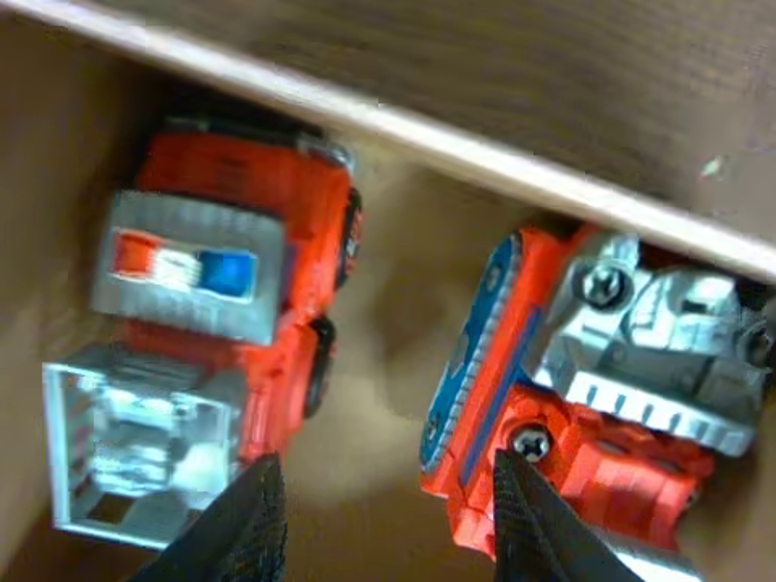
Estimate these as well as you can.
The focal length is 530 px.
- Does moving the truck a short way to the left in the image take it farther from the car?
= yes
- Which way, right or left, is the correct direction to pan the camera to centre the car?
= right
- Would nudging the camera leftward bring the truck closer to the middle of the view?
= yes
